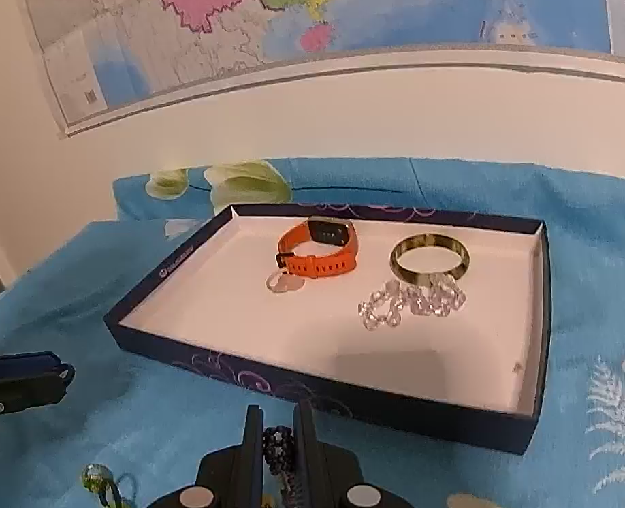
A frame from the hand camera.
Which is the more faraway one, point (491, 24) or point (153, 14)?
point (153, 14)

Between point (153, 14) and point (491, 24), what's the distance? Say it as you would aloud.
thirty-eight centimetres

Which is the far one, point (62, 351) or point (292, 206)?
point (292, 206)

